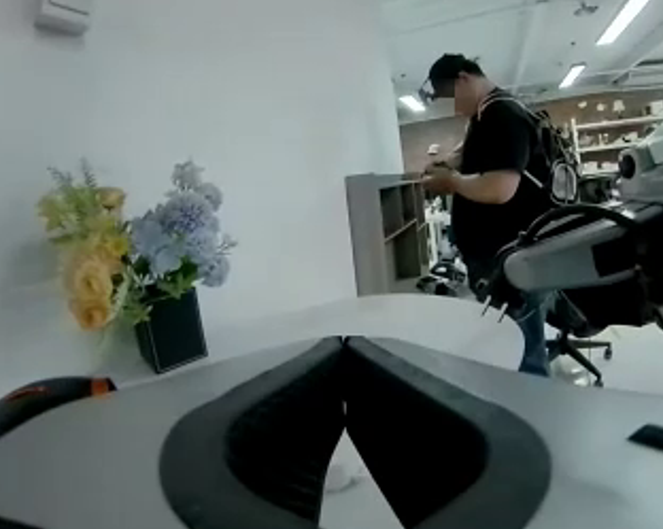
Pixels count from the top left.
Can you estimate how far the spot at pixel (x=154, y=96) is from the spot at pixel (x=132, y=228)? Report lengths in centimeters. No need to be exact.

33 centimeters

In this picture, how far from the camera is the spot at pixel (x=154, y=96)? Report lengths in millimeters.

512 millimeters

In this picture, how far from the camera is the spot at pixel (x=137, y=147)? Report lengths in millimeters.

501 millimeters

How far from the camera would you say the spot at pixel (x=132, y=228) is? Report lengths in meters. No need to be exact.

0.35 meters

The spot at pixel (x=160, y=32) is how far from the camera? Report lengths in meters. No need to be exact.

0.49 meters

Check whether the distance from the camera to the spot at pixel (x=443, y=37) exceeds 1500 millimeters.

yes

